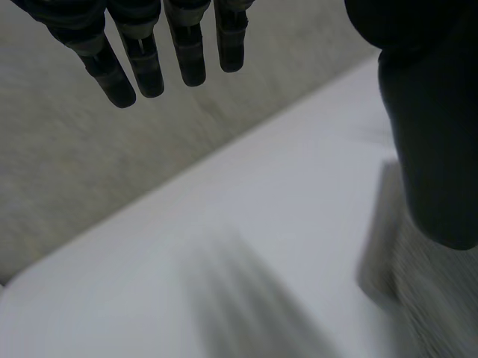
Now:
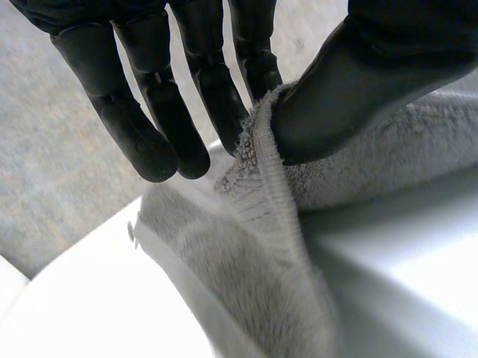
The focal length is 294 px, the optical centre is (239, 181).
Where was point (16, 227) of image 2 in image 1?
out of view
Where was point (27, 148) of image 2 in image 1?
out of view
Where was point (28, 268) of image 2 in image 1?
out of view
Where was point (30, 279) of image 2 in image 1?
out of view
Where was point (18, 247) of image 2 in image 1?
out of view
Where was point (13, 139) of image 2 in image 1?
out of view
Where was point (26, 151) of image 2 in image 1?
out of view
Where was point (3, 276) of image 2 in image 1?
out of view
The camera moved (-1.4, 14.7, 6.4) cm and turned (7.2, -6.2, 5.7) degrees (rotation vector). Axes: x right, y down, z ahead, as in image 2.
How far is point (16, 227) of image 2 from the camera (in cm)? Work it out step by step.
Same point in image 1: out of view, so can't triangulate
Estimated depth ≈ 56.1 cm
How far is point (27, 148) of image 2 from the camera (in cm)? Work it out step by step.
Same point in image 1: out of view, so can't triangulate
Estimated depth ≈ 54.6 cm
